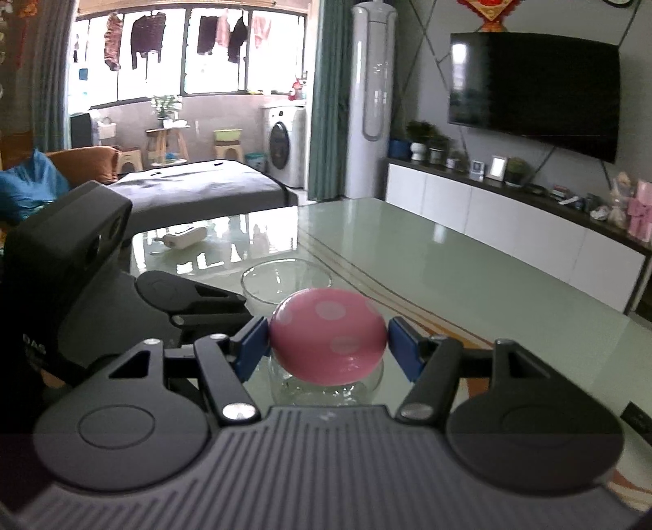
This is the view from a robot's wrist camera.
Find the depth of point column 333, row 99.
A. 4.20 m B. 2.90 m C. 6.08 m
B. 2.90 m
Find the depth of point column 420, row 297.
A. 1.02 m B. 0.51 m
B. 0.51 m
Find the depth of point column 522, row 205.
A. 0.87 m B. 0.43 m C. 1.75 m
C. 1.75 m
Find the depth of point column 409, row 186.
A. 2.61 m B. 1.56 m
A. 2.61 m
